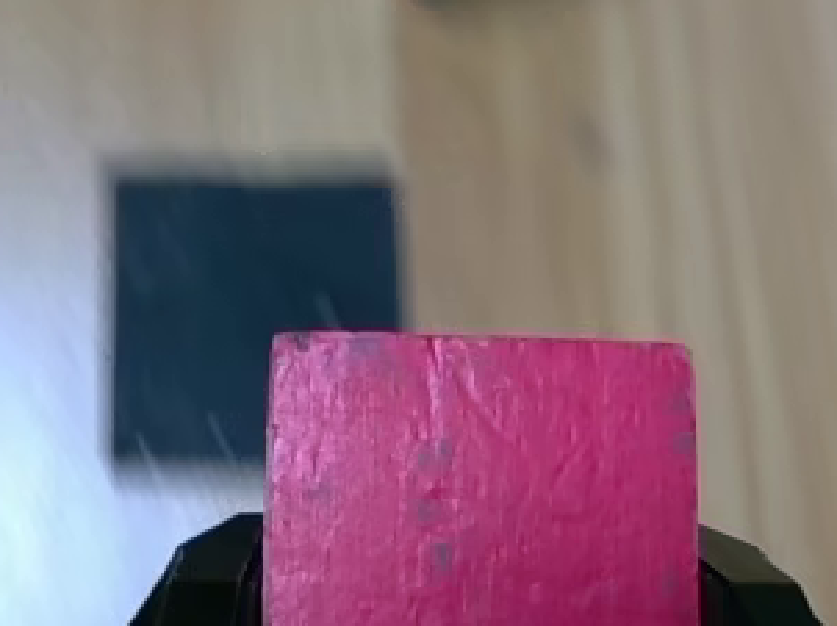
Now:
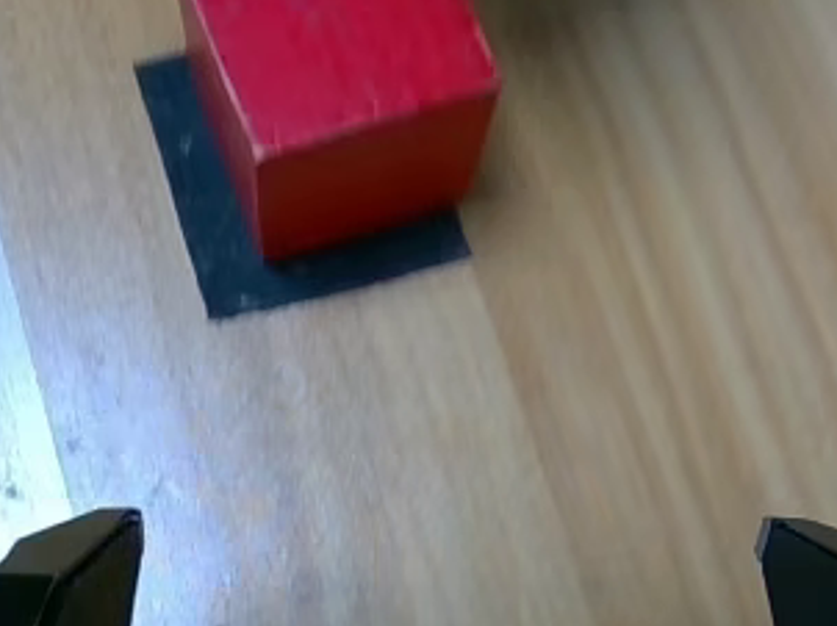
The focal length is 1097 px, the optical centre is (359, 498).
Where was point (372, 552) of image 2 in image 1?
out of view
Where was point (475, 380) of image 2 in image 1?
hidden
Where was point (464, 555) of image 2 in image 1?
out of view
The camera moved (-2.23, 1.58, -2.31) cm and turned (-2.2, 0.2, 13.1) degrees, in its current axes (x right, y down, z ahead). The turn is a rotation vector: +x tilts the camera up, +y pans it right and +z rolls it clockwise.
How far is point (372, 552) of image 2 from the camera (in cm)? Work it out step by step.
Match in image 1: out of view, so can't triangulate
Estimated depth ≈ 19.0 cm
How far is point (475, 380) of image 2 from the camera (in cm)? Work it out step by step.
Match in image 1: hidden, so can't triangulate
Estimated depth ≈ 19.7 cm
